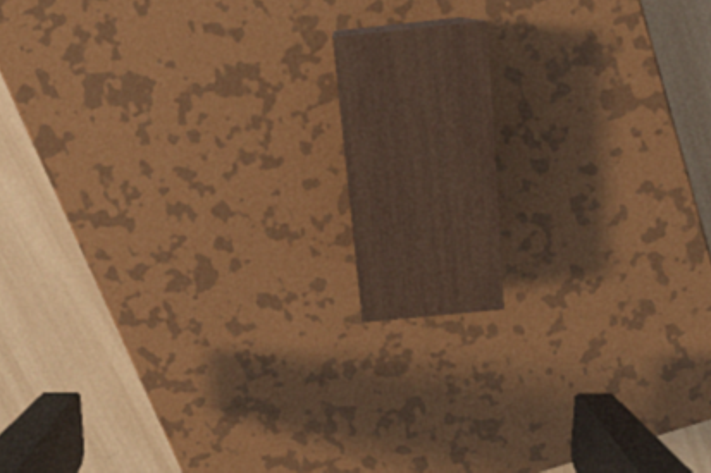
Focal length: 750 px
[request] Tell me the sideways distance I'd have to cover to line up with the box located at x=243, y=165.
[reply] Roughly 0.016 meters to the left for the box located at x=243, y=165.
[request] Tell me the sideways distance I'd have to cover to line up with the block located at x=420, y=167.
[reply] Roughly 0.014 meters to the right for the block located at x=420, y=167.
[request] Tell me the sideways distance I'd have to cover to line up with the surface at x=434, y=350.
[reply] Roughly 0.021 meters to the right for the surface at x=434, y=350.
